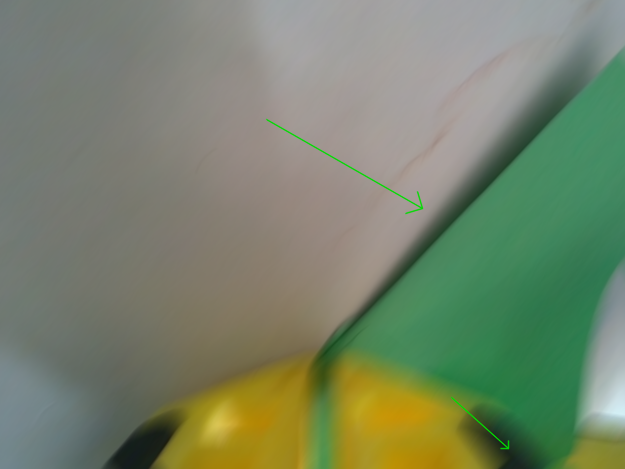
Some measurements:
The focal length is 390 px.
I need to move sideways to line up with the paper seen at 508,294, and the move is 52mm right.
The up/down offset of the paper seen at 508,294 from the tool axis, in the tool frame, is 12mm up.
